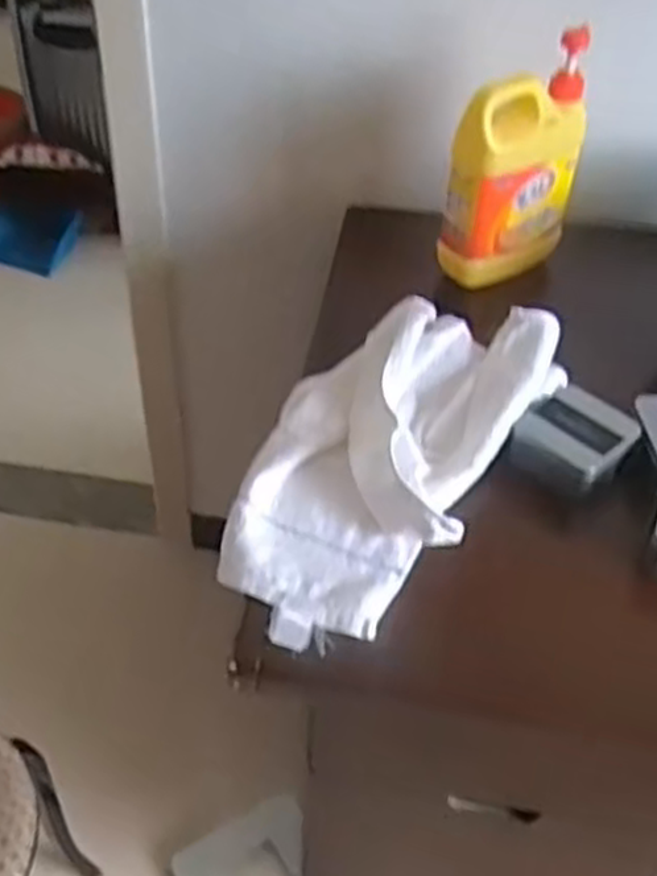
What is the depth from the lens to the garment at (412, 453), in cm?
85.0
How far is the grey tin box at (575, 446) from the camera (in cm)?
86.3
